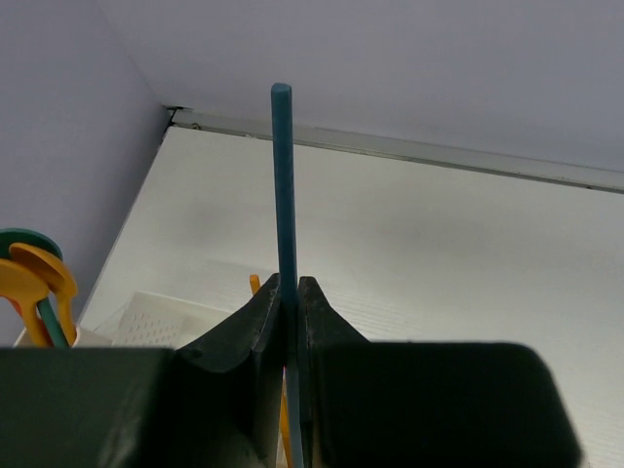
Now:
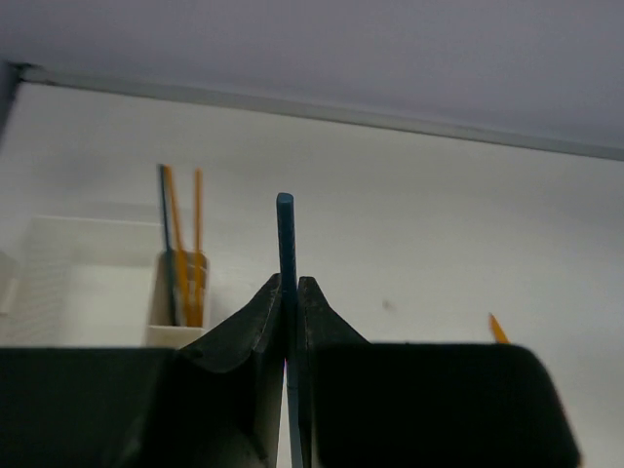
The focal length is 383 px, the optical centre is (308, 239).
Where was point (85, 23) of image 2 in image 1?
[230, 64]
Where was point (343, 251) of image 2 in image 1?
hidden
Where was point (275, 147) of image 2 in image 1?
[433, 210]
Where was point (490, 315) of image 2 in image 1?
out of view
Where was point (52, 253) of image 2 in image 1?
[156, 325]
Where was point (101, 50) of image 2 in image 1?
[245, 90]
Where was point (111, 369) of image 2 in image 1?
on the gripper
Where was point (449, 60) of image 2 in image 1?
out of view
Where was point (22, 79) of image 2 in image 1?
[173, 122]
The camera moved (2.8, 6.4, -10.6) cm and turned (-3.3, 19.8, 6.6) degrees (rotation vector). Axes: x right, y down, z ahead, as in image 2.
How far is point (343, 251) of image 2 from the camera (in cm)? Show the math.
In image 1: hidden, so can't triangulate
Depth by eye: about 47.9 cm
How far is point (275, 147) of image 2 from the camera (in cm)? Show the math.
In image 1: (433, 210)
Lens distortion: small
Without the rotation = (433, 210) rotated by (3.3, -19.8, -6.6) degrees = (292, 183)
Shift in y = 183 - 147 = 36 px
Pixels from centre = 183 - 239 = -56 px
Depth = (focal length * move down - pixels from centre * move ahead) / shift = (383 * 6.4 - (-56) * (-10.6)) / 36 = (2451.2 - 593.6) / 36 = 1857.6 / 36 = 51.6 cm
